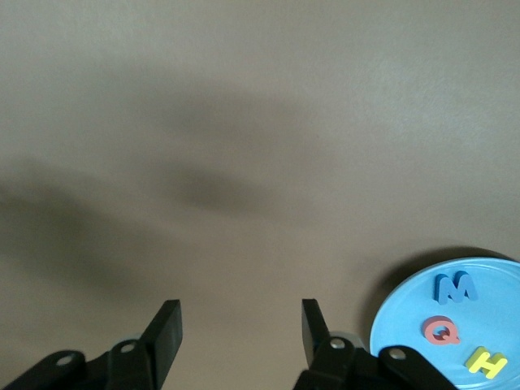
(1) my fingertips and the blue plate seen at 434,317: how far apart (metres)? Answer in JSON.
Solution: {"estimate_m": 0.267}
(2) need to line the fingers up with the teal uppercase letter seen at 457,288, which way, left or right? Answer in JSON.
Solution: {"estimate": "right"}
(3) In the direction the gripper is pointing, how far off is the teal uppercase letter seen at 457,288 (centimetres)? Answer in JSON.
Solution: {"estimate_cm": 14.4}
